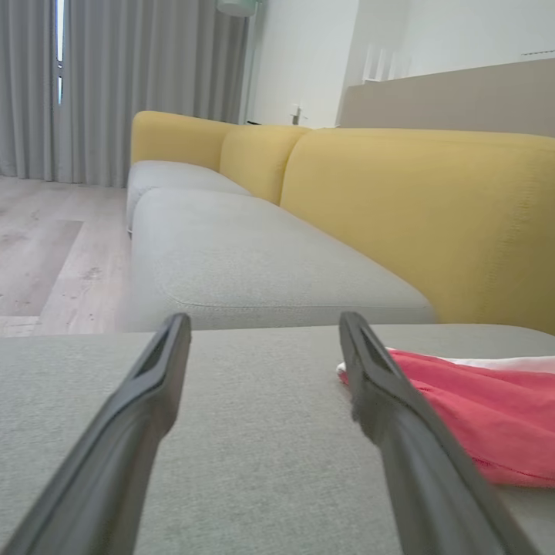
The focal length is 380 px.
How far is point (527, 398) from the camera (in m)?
0.282
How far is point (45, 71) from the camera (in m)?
2.876
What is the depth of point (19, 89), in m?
2.868
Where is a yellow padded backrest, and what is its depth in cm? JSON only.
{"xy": [479, 210], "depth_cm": 72.7}
